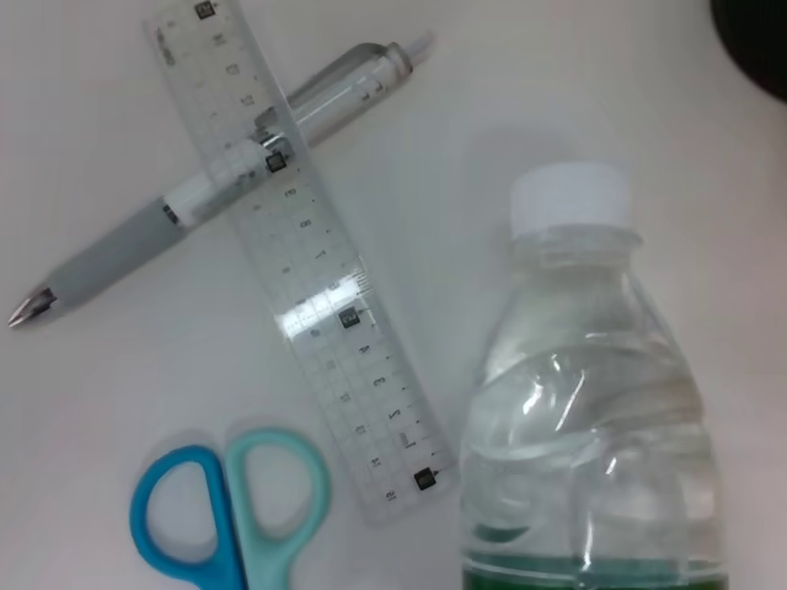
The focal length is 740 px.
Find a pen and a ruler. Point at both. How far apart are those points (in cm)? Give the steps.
Pen: pixel (326, 103), depth ≈ 22.6 cm
Ruler: pixel (304, 258), depth ≈ 21.7 cm
Difference in the image plane ≈ 4.8 cm
Depth difference = 22.6 - 21.7 = 0.9 cm
Straight-line distance = √(difference in the image plane² + depth difference²) = √(4.8² + 0.9²) = 4.9 cm
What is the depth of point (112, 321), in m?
0.216
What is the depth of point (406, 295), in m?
0.217
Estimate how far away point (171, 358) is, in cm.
21.4
